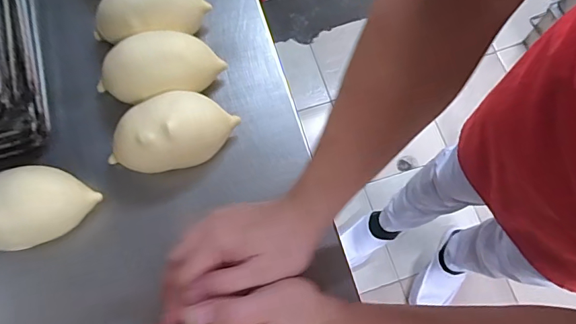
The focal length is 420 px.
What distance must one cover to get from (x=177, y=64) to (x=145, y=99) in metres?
0.049

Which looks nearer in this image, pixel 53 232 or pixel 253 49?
pixel 53 232

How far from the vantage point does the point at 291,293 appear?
0.327 m

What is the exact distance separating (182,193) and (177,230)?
0.123 ft

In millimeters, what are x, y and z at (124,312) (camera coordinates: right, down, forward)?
(-160, 147, 405)

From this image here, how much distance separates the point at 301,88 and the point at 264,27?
0.924 meters

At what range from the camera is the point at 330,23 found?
4.914ft

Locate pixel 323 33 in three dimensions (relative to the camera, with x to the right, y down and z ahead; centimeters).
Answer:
(12.6, -46.0, 148.3)

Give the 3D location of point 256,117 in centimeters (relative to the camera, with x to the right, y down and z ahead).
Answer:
(-3.5, -5.1, 47.0)

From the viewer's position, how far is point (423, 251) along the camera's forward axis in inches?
47.78

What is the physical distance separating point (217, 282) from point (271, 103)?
0.741ft

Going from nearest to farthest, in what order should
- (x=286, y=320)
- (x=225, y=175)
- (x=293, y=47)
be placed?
(x=286, y=320)
(x=225, y=175)
(x=293, y=47)

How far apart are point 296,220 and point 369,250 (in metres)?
0.897

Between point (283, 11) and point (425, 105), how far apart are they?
1.313m

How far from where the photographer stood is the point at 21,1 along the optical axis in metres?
0.448

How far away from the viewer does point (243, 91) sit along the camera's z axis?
18.86 inches

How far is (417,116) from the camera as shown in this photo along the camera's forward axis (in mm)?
338

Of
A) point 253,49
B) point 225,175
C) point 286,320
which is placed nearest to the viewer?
point 286,320

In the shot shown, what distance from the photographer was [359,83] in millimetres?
332

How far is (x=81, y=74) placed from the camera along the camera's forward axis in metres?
0.476

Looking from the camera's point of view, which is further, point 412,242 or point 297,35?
point 297,35

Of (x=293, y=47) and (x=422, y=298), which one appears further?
(x=293, y=47)

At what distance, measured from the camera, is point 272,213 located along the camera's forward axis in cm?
35.7
